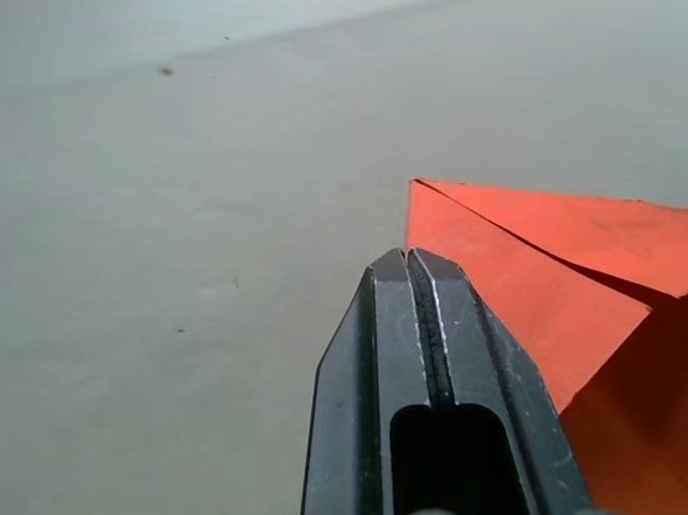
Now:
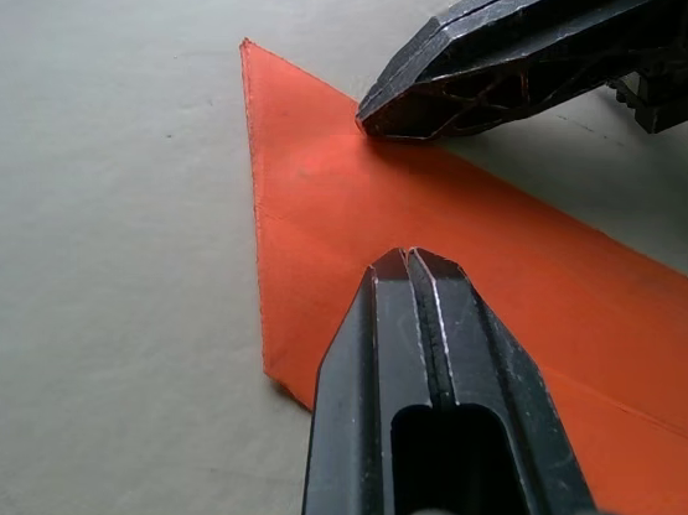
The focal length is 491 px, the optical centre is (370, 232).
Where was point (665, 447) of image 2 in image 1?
out of view
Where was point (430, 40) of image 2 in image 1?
moved
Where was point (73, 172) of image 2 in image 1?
[41, 375]
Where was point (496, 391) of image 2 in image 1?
on the gripper
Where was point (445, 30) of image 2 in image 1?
moved
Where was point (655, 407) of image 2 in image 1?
out of view
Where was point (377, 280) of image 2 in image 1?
on the gripper
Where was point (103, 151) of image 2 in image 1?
[87, 344]
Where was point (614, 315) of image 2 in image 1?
out of view
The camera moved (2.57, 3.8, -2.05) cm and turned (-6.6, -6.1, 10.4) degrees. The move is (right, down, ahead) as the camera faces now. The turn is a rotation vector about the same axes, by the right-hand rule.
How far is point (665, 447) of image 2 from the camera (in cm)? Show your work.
Match in image 1: out of view, so can't triangulate
Depth ≈ 8.5 cm
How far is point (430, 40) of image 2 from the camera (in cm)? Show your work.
Match in image 1: it moved, so can't triangulate
Depth ≈ 10.7 cm
